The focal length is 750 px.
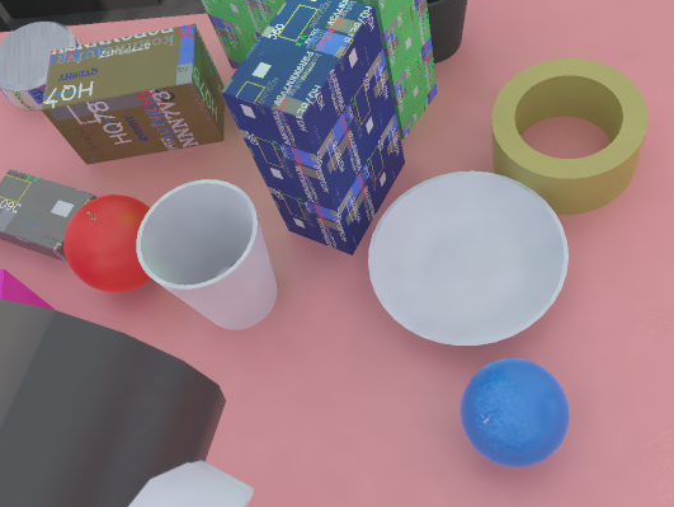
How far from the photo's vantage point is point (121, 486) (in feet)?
0.829

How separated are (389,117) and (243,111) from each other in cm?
12.7

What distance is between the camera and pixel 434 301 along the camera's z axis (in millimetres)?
542

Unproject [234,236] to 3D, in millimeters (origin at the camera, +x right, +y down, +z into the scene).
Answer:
(-76, -12, 564)

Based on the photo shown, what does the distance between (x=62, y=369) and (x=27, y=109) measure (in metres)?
0.532

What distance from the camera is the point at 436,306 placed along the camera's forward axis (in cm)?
54.0

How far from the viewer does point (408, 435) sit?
1.652 ft

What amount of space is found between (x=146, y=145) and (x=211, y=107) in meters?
0.070

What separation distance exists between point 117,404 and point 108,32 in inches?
23.02

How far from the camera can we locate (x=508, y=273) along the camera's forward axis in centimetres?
54.2

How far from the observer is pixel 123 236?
550 millimetres

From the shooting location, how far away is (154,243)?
1.707 ft

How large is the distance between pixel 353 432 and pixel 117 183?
12.15 inches

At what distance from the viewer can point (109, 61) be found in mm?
621

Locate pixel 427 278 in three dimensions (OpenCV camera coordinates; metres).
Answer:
(0.066, 0.019, 0.552)

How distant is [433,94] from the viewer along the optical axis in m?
0.633

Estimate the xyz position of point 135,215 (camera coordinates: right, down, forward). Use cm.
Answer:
(-14.9, -2.8, 56.1)

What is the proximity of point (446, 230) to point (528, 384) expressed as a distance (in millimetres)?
163
